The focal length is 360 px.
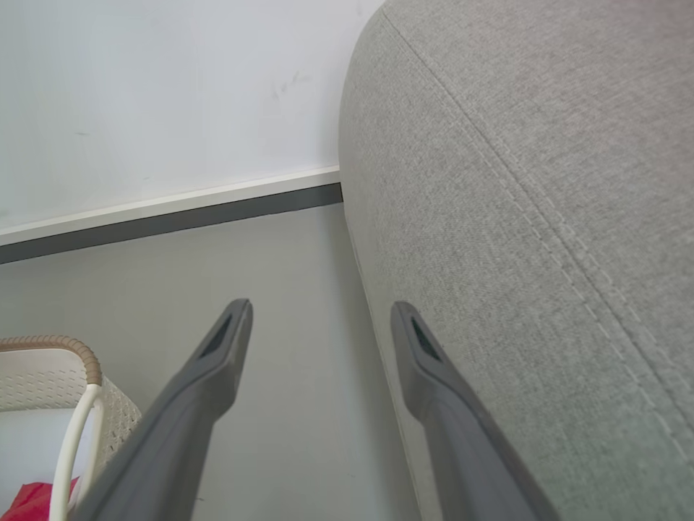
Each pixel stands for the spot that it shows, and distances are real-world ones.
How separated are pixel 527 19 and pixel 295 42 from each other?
329 millimetres

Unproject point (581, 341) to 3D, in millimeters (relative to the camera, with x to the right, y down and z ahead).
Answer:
(69, 24, 106)

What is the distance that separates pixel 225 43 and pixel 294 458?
1.594 ft

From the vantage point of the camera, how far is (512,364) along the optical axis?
0.120 metres

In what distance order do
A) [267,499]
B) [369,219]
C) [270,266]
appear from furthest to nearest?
1. [270,266]
2. [267,499]
3. [369,219]

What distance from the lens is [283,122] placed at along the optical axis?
51.6 cm

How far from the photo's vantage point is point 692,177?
0.364ft

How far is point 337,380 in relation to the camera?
16.62 inches

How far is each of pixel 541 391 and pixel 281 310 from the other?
1.352ft

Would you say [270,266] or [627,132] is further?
[270,266]

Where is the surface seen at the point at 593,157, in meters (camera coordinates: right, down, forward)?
(0.086, -0.036, 0.130)

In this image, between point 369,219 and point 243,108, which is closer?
point 369,219

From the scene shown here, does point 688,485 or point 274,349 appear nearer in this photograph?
point 688,485

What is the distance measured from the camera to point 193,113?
18.99 inches

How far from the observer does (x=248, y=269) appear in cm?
54.2

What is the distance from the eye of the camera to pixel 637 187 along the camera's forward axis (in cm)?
11.7

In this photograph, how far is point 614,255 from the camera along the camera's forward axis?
0.360 ft

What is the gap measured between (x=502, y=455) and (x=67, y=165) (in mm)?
637

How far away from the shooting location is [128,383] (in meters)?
0.421

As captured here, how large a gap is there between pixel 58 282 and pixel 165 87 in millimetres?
353

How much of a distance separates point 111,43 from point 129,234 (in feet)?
0.971

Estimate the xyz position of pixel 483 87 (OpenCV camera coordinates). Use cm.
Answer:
(6.4, -8.1, 17.5)

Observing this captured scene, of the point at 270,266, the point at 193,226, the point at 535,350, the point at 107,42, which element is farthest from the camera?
the point at 193,226
